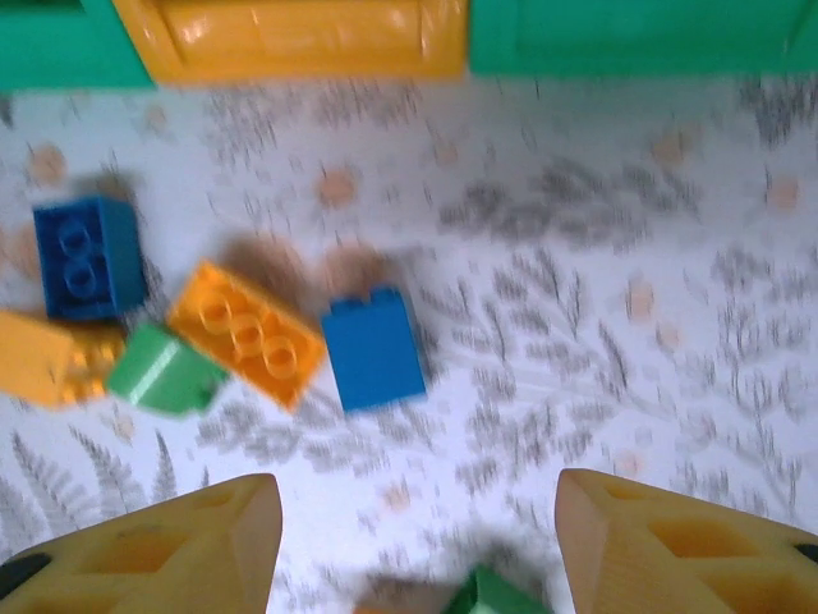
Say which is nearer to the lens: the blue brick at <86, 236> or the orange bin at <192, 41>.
The orange bin

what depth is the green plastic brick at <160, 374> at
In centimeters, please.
19.6 cm

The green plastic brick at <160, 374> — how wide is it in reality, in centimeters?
4.0 cm

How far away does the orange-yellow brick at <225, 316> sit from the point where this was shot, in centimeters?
20.2 cm

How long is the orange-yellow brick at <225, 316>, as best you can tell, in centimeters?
6.3 cm

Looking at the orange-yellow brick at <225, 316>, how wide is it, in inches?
1.3 in

